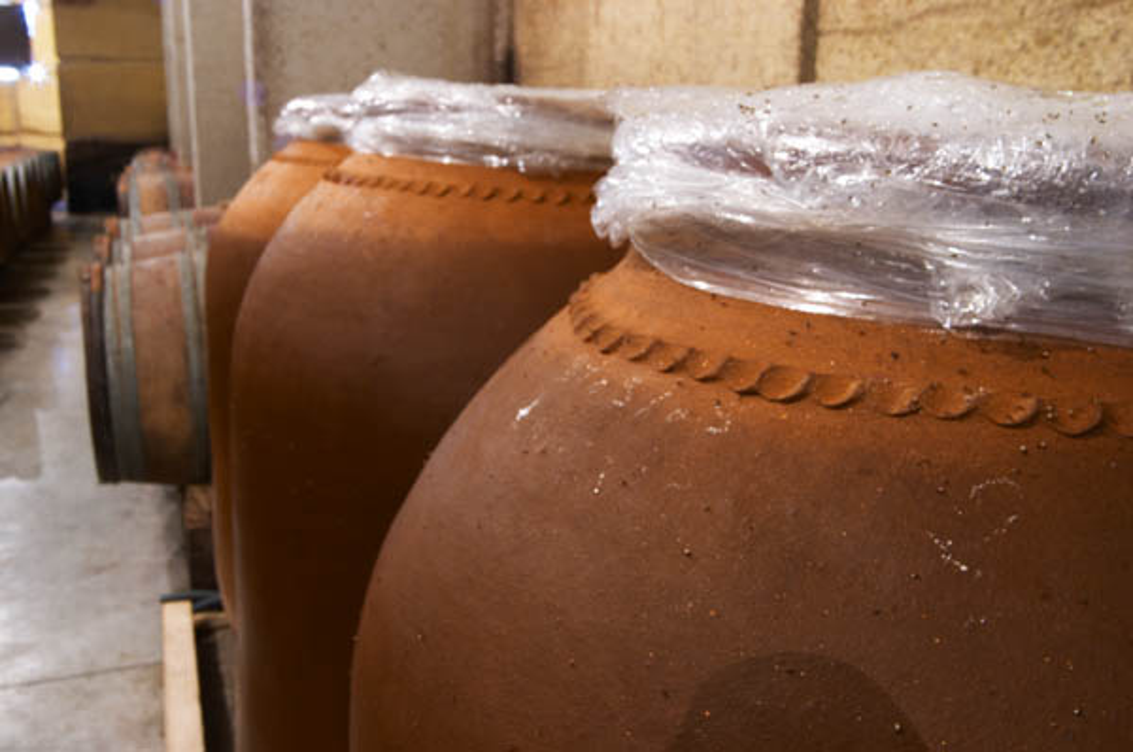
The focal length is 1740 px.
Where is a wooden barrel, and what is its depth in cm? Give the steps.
Position in the image: (148, 365)
Endpoints: (148, 257), (150, 480)
Apparent size = √((150 − 148)² + (480 − 257)²) = 223 px
Actual size ≈ 58.8 cm
Depth = focal length × actual size ÷ apparent size = 1740 × 58.8 ÷ 223 = 458.8 cm
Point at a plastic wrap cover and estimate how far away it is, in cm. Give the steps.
Position in the image: (484, 123)
Endpoints: (365, 114), (612, 135)
Apparent size = √((612 − 365)² + (135 − 114)²) = 248 px
Actual size ≈ 42.3 cm
Depth = focal length × actual size ÷ apparent size = 1740 × 42.3 ÷ 248 = 296.8 cm
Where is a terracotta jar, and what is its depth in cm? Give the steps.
Position in the image: (229, 293)
Endpoints: (229, 618), (286, 146)
Apparent size = √((286 − 229)² + (618 − 146)²) = 475 px
Actual size ≈ 104.8 cm
Depth = focal length × actual size ÷ apparent size = 1740 × 104.8 ÷ 475 = 383.9 cm
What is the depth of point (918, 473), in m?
2.007
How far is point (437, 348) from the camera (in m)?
2.831
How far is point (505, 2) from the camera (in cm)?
519.8
